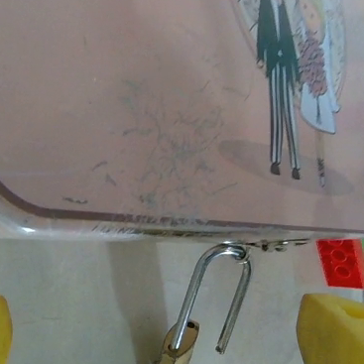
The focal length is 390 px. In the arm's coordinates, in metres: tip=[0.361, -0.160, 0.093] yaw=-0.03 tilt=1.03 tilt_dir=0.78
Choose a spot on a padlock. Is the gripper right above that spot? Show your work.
Padlock: at (176, 358)
Spot straight below the gripper: (153, 316)
Offset right in the picture ≈ 0.075 m
Offset up in the picture ≈ -0.032 m
Picture right, in the arm's axes = (cos(yaw), sin(yaw)) = (cos(-0.03), sin(-0.03)) = (1.000, -0.030)
Picture up, in the arm's axes = (-sin(yaw), cos(yaw)) = (0.030, 1.000)
Move = offset right * picture right + offset up * picture up = 0.075 * (1.000, -0.030) + (-0.032) * (0.030, 1.000) = (0.074, -0.034) m
New position = tip + move = (0.361, -0.160) + (0.074, -0.034) = (0.435, -0.194) m
Distance to move = sqrt(0.074^2 + (-0.034)^2) = 0.081 m
Lined up (within 0.02 m)? 0.081 >= 0.02, so no
